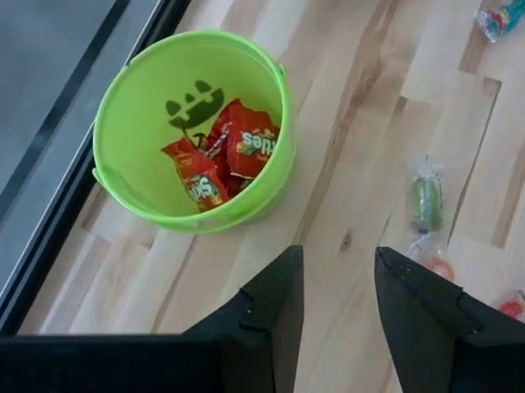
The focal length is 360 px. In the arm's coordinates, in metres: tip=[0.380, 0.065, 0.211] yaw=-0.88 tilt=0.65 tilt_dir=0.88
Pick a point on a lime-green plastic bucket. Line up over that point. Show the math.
Lime-green plastic bucket: pixel (203, 69)
Going straight down, the gripper lands at: (357, 290)
Error right in the image ~ -0.118 m
Error up in the image ~ 0.178 m
Image right, in the arm's axes = (cos(yaw), sin(yaw)) = (cos(-0.88), sin(-0.88)) = (0.637, -0.771)
Image up, in the arm's axes = (-sin(yaw), cos(yaw)) = (0.771, 0.637)
Move = error right * image right + error up * image up = -0.118 * (0.637, -0.771) + 0.178 * (0.771, 0.637) = (0.062, 0.204) m
Goal = tip + move = (0.380, 0.065) + (0.062, 0.204) = (0.442, 0.269) m
Distance to move = sqrt(0.062**2 + 0.204**2) = 0.213 m
Lined up to begin with (within 0.02 m)? 0.213 >= 0.02, so no
